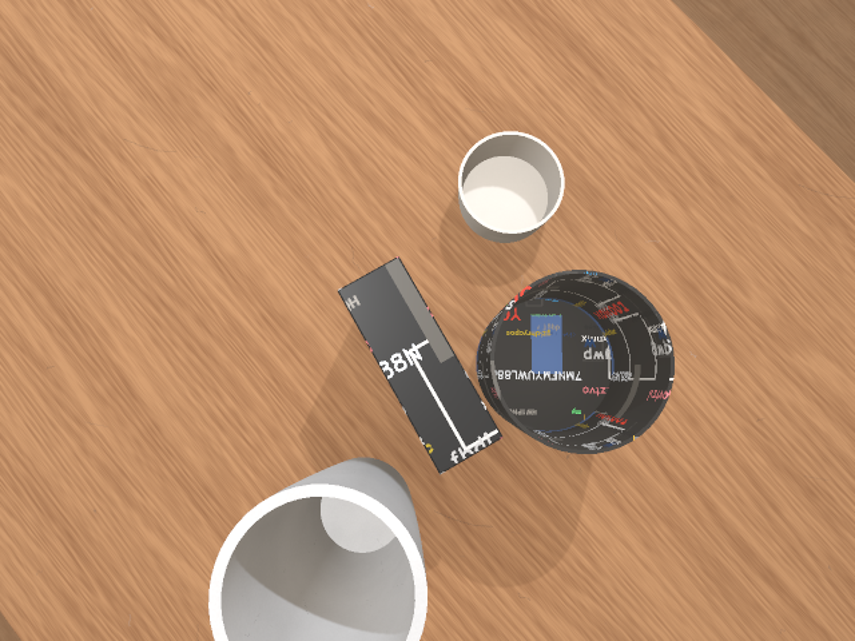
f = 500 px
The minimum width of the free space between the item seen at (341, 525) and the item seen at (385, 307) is 2 cm.
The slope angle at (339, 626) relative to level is 86°.
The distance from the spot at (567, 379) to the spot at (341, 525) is 15 cm.
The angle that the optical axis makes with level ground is 84°.
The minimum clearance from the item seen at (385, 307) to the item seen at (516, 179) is 5 cm.
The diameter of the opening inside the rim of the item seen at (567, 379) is 8 cm.
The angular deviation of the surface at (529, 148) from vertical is 4°.
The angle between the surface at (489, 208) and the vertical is 90°.
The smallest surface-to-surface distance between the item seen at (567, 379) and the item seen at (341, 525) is 6 cm.
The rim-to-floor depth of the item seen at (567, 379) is 7 cm.
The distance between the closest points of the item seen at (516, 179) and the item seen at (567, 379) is 3 cm.
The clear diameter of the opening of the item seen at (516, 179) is 5 cm.
